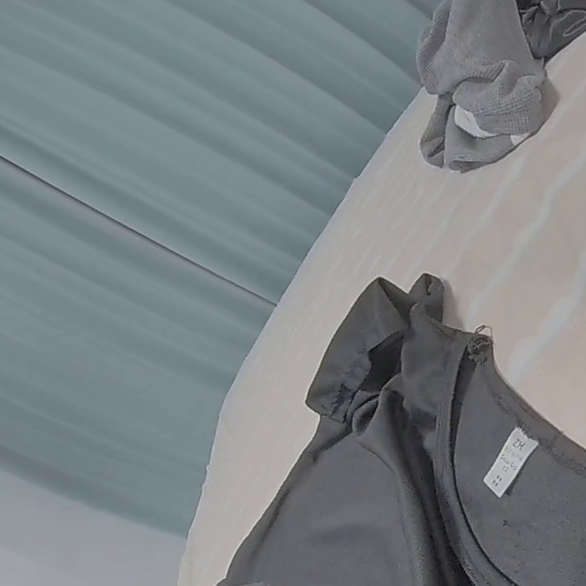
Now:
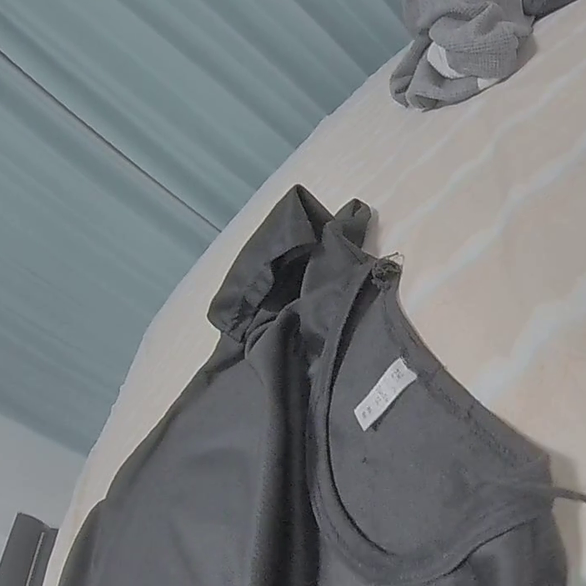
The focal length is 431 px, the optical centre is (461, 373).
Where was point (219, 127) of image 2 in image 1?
[253, 207]
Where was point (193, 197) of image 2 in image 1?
[237, 273]
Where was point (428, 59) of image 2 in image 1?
[455, 122]
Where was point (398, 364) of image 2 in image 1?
[517, 434]
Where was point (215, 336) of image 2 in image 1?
[314, 419]
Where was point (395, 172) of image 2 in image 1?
[454, 240]
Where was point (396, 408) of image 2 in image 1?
[525, 473]
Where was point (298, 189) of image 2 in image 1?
[379, 281]
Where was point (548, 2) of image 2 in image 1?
[554, 42]
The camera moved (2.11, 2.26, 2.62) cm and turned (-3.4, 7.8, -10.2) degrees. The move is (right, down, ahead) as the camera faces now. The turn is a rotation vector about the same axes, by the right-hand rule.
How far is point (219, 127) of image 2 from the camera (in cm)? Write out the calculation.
Same point in image 1: (253, 207)
Lens distortion: too large to triangulate
Depth ≈ 122.5 cm
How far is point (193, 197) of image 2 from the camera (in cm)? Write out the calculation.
Same point in image 1: (237, 273)
Lens distortion: too large to triangulate
Depth ≈ 134.0 cm
